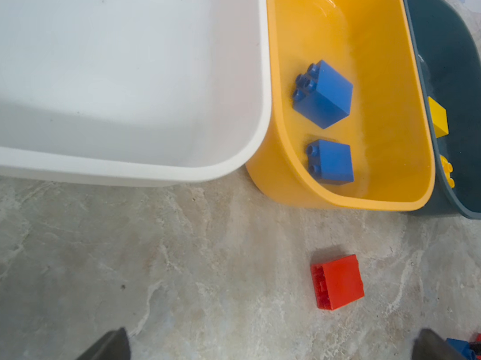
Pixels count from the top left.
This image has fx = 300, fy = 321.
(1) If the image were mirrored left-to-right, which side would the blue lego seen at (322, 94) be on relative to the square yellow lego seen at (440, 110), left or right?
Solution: right
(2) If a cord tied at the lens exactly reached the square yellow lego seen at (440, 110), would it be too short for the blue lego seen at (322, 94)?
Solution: no
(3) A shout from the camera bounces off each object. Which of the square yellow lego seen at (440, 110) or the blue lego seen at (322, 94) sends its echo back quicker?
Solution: the blue lego
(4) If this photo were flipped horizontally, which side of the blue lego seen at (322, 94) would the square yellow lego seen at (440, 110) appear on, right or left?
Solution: left
